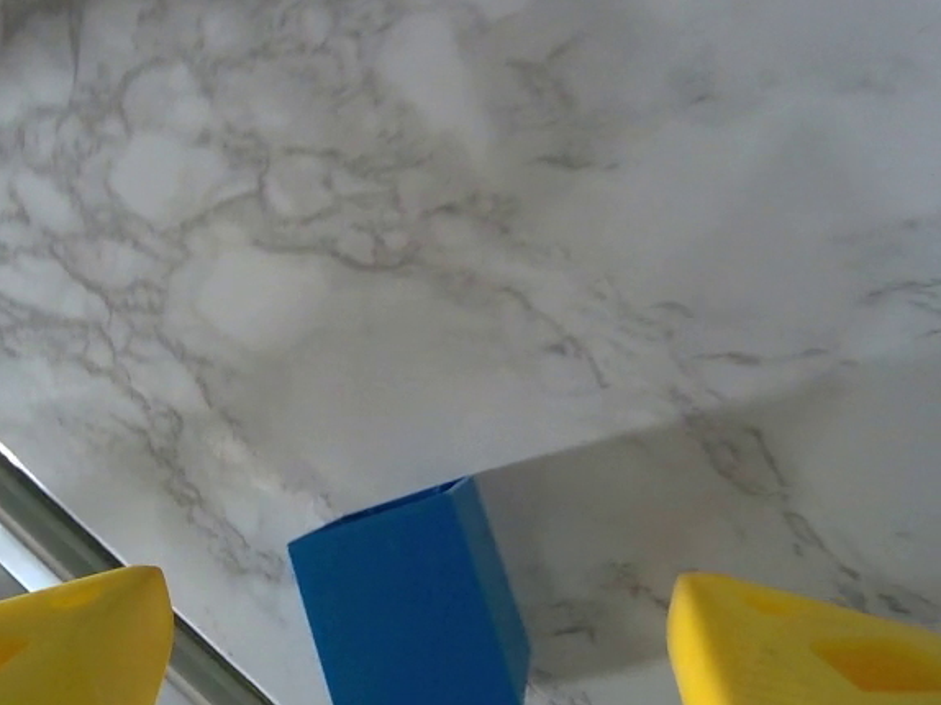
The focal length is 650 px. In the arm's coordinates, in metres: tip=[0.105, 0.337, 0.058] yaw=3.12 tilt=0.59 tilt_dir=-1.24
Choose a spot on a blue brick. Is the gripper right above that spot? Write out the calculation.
Blue brick: at (409, 615)
Where the gripper would land: (439, 583)
Offset right in the picture ≈ -0.005 m
Offset up in the picture ≈ -0.005 m
Picture right, in the arm's axes = (cos(yaw), sin(yaw)) = (cos(3.12), sin(3.12)) = (-1.000, 0.022)
Picture up, in the arm's axes = (-sin(yaw), cos(yaw)) = (-0.022, -1.000)
Move = offset right * picture right + offset up * picture up = -0.005 * (-1.000, 0.022) + (-0.005) * (-0.022, -1.000) = (0.005, 0.005) m
Target = tip + move = (0.105, 0.337) + (0.005, 0.005) = (0.110, 0.342) m
Distance to move = sqrt(0.005^2 + 0.005^2) = 0.007 m
Lined up (within 0.02 m)? 0.007 < 0.02, so yes
